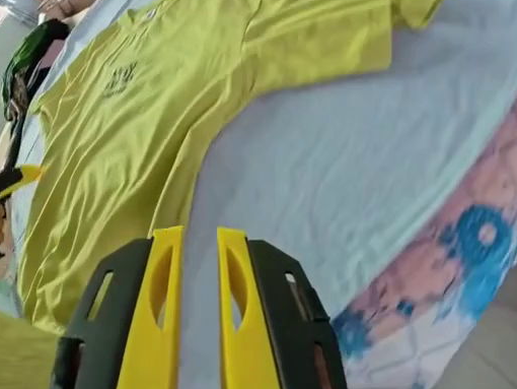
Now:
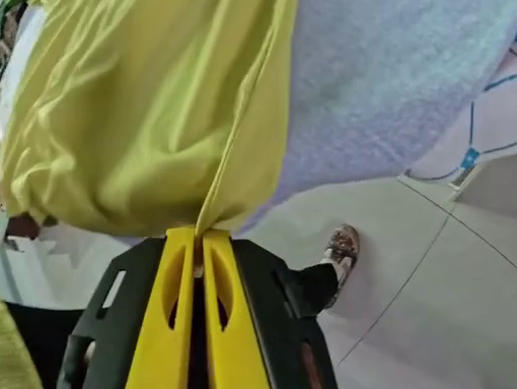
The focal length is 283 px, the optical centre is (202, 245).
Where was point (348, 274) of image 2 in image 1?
hidden
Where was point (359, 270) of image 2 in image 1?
hidden
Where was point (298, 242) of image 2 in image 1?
hidden
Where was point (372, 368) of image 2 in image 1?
out of view
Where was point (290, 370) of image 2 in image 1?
on the gripper
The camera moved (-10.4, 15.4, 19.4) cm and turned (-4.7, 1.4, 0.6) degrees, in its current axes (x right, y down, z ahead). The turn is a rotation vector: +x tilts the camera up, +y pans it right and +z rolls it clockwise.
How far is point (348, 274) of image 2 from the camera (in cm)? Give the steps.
In image 1: hidden, so can't triangulate
Depth by eye ≈ 89.3 cm
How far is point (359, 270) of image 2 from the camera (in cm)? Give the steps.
In image 1: hidden, so can't triangulate
Depth by eye ≈ 88.1 cm
